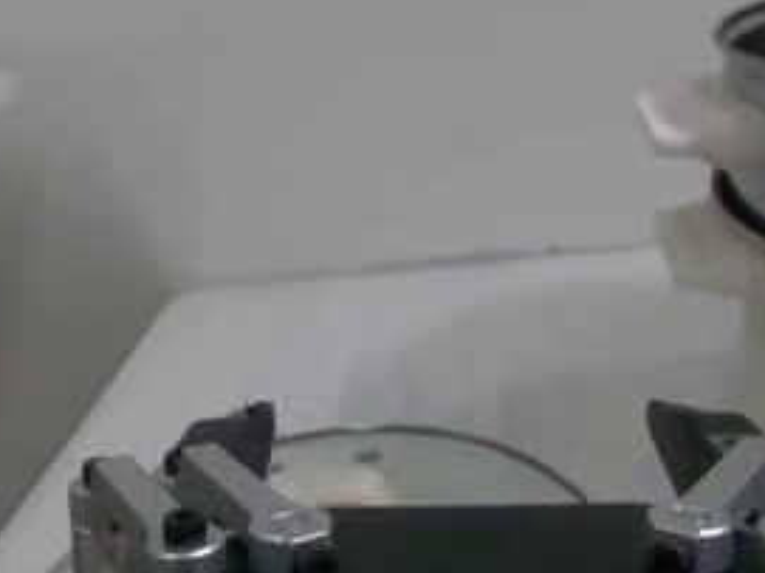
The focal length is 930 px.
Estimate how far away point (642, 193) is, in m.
0.74
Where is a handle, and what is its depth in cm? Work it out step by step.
Position in the image: (704, 125)
Edge pixels: (652, 142), (764, 114)
Size in the image = √((764 − 652)² + (142 − 114)²) = 115 px
Real size ≈ 4.4 cm
Distance from the camera = focal length × real size / size in the image = 930 × 4.4 / 115 = 35.6 cm
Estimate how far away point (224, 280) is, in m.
0.78
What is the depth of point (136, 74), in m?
0.73
